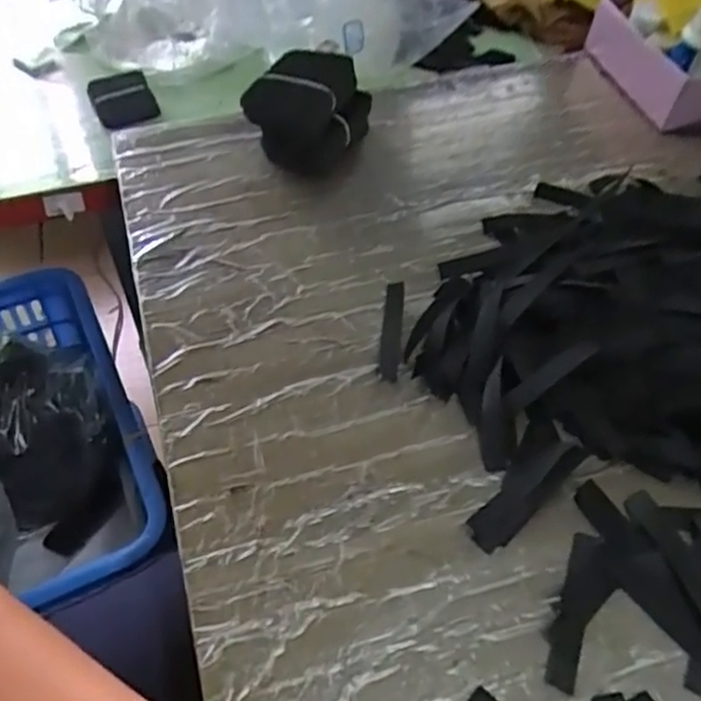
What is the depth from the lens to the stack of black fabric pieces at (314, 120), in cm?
64.5
